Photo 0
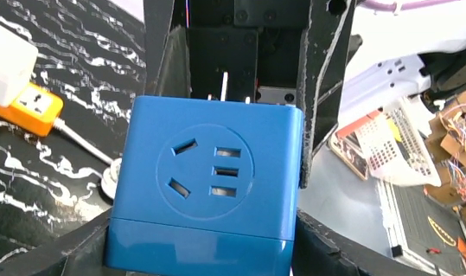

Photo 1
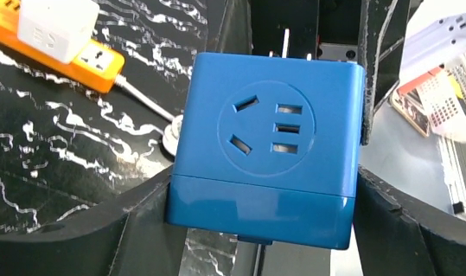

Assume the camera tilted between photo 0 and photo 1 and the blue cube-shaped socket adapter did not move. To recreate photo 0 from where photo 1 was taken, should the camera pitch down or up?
up
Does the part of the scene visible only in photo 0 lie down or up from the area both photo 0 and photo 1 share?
up
